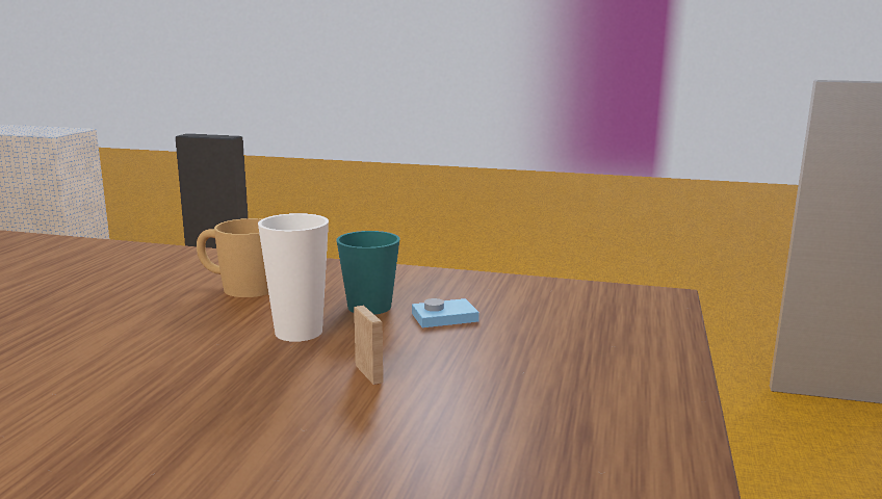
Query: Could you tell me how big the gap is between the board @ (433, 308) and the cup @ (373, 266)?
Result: 0.025 m
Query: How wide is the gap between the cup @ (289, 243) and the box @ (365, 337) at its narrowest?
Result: 0.073 m
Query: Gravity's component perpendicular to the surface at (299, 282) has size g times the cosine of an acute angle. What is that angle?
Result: 85°
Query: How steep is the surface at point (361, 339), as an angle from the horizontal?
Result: 90°
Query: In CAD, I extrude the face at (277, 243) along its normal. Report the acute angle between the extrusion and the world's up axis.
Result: 85°
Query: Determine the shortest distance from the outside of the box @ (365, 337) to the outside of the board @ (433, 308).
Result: 0.100 m
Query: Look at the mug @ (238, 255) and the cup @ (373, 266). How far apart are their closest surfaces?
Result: 0.085 m
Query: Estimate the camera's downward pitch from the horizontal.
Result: 17°
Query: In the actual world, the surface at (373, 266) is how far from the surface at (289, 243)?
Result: 0.112 m
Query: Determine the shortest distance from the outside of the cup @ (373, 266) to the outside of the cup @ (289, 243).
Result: 0.032 m
